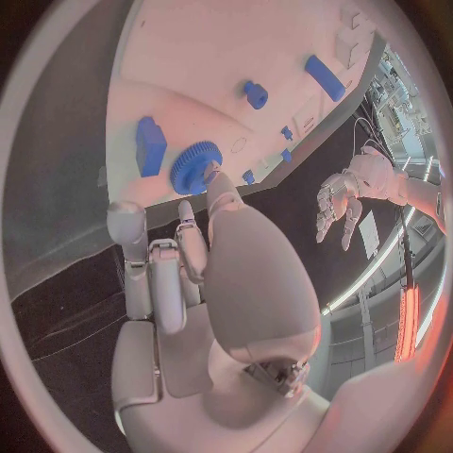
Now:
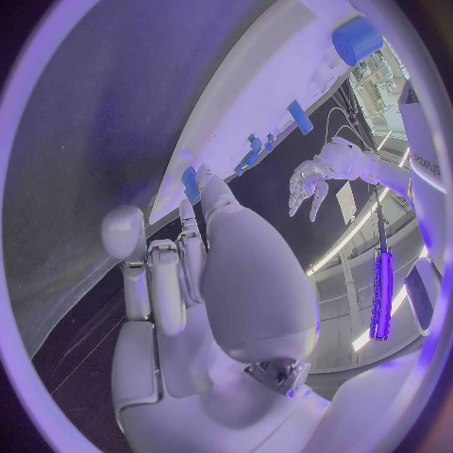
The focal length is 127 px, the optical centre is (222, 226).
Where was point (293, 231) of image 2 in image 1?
[311, 265]
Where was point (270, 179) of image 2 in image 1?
[289, 206]
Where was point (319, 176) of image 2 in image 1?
[350, 193]
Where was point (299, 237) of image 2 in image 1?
[317, 271]
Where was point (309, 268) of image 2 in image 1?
[325, 307]
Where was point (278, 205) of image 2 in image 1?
[297, 234]
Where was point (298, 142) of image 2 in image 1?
[320, 165]
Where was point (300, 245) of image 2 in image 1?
[318, 281]
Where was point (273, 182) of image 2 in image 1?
[292, 209]
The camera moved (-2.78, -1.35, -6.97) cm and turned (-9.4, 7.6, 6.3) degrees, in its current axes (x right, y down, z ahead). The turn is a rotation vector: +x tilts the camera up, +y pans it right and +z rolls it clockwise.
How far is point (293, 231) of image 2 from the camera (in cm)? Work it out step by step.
Match in image 1: (311, 265)
Lens distortion: too large to triangulate
Depth by eye: about 109.5 cm
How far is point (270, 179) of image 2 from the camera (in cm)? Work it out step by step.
Match in image 1: (289, 206)
Lens distortion: too large to triangulate
Depth by eye: about 102.2 cm
